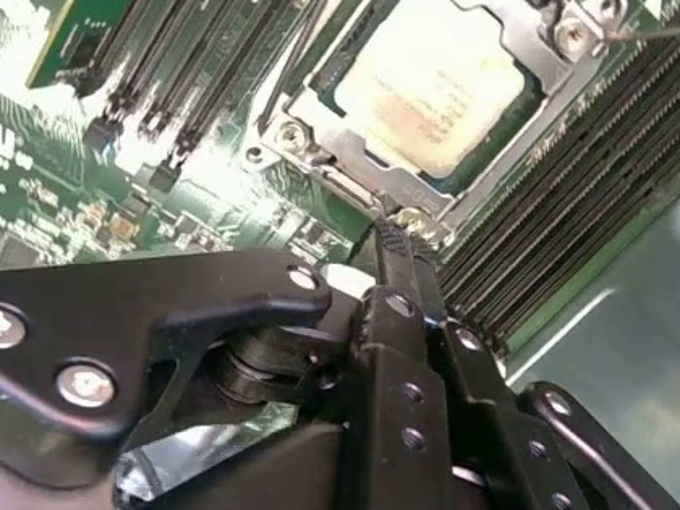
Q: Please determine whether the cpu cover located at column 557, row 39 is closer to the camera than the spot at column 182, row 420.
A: No
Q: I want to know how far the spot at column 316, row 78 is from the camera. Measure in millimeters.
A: Around 184 millimeters.
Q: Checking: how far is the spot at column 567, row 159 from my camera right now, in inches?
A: Around 7.9 inches.
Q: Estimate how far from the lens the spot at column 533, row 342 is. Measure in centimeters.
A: 23.0 centimeters or so.
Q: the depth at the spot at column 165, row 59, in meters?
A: Close to 0.182 meters.
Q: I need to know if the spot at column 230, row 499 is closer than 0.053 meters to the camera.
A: No
